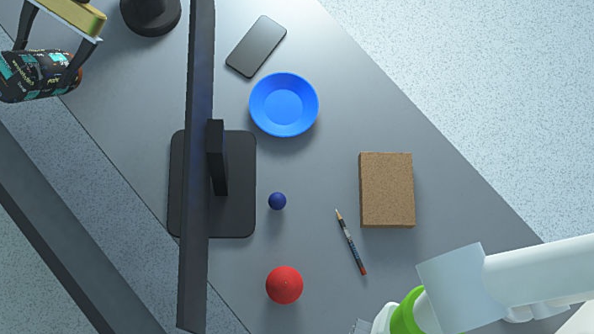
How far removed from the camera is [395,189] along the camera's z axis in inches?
47.74

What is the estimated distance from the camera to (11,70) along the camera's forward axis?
80.6cm

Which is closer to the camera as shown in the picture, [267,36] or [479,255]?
[479,255]

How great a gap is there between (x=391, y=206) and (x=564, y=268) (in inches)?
27.43

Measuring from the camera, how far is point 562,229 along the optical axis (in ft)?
6.302

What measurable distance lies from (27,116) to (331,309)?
122.3 cm

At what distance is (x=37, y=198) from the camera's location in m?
1.312

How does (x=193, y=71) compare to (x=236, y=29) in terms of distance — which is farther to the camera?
(x=236, y=29)

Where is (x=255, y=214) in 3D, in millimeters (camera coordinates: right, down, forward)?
(-81, 93, 1202)

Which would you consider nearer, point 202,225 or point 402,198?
point 202,225

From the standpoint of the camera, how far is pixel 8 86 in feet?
2.662

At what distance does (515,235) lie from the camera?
1239 mm

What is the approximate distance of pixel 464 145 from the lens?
1.977 m

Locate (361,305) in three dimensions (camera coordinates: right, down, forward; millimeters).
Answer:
(122, 264, 1175)

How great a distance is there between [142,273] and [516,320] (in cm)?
106.2

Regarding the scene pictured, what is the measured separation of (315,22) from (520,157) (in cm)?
96.6

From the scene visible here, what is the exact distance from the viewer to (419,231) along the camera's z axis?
4.022ft
